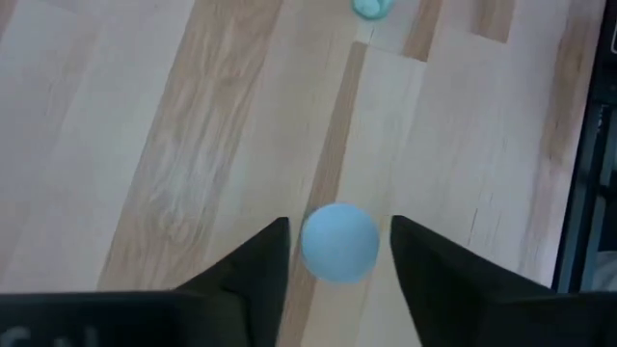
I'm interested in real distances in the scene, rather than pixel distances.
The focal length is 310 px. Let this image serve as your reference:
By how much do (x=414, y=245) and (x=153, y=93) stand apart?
0.150 meters

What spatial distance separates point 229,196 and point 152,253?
4.8 centimetres

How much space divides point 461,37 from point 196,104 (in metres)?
0.155

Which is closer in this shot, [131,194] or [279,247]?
[279,247]

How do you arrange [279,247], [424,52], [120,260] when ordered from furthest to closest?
[424,52], [120,260], [279,247]

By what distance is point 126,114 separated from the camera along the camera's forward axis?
0.162 m

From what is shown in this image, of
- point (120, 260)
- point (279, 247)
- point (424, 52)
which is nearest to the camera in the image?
point (279, 247)

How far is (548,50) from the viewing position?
183 millimetres

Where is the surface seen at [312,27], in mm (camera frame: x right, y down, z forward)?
(1, -83, 174)

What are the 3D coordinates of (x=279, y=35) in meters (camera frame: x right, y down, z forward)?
(-0.018, -0.078, 0.172)

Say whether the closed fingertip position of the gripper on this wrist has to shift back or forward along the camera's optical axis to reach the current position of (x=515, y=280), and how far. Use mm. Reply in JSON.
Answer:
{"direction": "back", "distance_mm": 48}

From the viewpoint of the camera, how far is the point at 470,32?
18.0 cm

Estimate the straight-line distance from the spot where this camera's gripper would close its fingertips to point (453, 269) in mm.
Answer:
47

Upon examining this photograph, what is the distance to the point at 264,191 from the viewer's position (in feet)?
0.535

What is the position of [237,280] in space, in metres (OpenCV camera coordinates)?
(-0.015, 0.021, 0.063)

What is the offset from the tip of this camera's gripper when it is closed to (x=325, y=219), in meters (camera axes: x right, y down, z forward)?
(-0.006, -0.005, -0.009)

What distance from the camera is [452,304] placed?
0.068m

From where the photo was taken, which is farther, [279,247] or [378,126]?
[378,126]

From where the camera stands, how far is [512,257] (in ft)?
0.548

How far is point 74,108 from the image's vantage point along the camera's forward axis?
0.160 metres

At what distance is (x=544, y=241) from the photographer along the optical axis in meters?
0.169

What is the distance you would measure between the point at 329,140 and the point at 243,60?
0.064 m

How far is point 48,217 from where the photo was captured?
15.4cm

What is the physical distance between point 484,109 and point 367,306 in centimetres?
12.7

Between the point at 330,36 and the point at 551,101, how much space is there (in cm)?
13.4

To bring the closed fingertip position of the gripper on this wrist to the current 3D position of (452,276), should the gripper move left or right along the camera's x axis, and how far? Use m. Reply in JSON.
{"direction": "right", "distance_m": 0.020}
